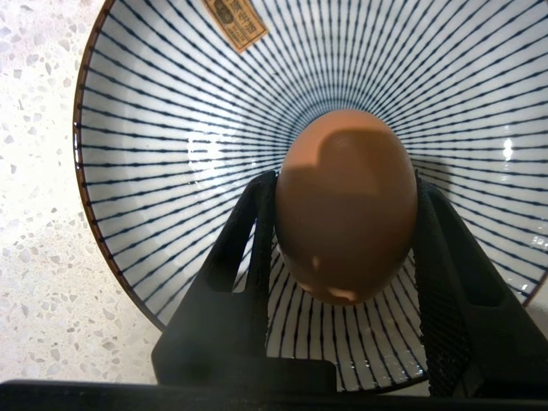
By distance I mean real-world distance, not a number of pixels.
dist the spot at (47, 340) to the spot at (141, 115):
10 cm
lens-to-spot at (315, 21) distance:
14 cm
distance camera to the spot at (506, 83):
14 cm
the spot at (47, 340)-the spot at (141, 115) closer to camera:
the spot at (141, 115)
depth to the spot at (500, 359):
6 cm
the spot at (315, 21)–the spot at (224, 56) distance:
4 cm
